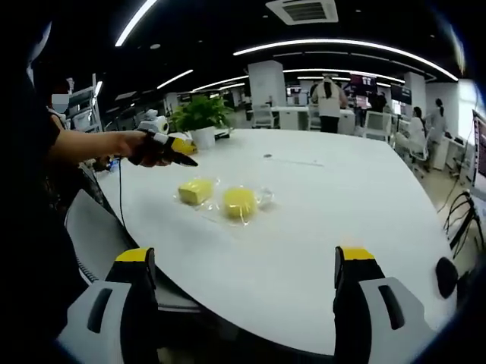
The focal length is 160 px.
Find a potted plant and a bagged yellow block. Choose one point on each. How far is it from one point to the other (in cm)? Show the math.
Potted plant: pixel (198, 117), depth ≈ 81.4 cm
Bagged yellow block: pixel (196, 191), depth ≈ 42.2 cm
Difference in the image plane ≈ 39.0 cm
Depth difference = 81.4 − 42.2 = 39.2 cm
Straight-line distance = √(difference in the image plane² + depth difference²) = √(39.0² + 39.2²) = 55.3 cm
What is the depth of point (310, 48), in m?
3.349
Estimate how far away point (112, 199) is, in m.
0.527
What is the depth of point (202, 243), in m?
0.307
